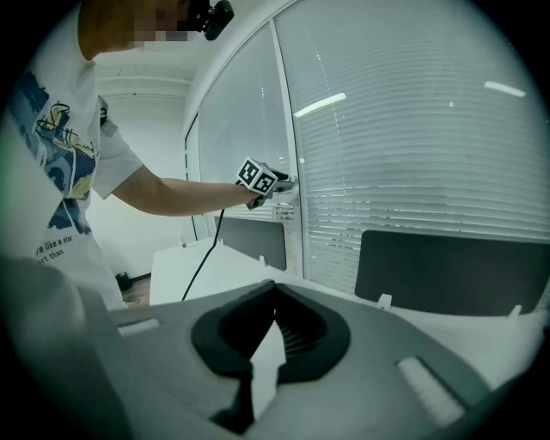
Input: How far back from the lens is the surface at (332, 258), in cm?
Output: Approx. 46 centimeters
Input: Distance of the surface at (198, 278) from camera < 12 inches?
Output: No
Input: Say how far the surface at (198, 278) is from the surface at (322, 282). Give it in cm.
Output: Approx. 61 centimeters
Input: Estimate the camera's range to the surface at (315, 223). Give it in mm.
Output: Approx. 487 millimeters
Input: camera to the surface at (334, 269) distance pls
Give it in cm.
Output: Approx. 46 centimeters
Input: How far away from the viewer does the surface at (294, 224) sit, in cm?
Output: Approx. 55 centimeters
